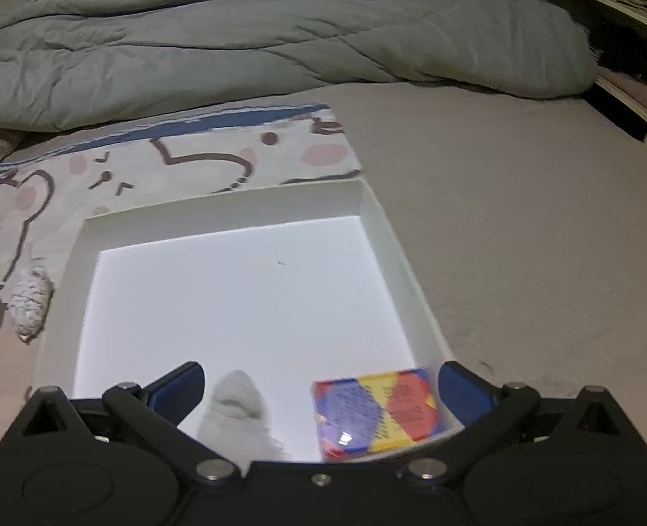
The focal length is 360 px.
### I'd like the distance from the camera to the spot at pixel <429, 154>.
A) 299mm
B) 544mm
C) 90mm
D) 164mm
B) 544mm

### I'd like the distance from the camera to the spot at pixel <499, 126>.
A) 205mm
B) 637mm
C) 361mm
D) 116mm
B) 637mm

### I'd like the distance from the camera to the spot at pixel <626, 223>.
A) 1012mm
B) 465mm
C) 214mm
B) 465mm

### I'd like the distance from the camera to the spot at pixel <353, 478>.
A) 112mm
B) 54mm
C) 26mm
B) 54mm

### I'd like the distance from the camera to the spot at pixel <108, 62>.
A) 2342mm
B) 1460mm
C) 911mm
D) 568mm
D) 568mm

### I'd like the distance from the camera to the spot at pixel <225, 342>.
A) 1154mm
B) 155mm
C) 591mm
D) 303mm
D) 303mm

